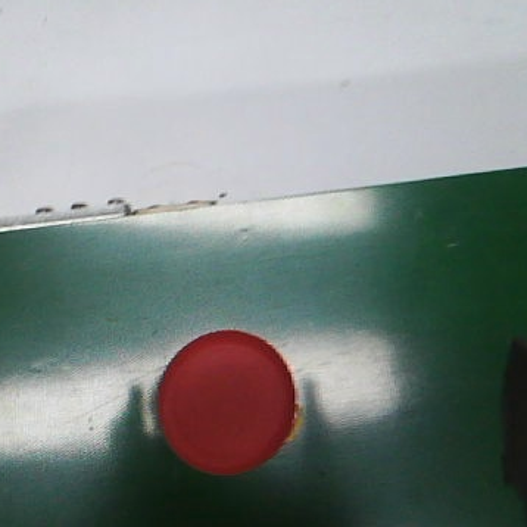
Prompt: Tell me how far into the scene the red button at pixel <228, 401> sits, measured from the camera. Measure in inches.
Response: 7 in

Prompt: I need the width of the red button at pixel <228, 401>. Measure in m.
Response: 0.04 m

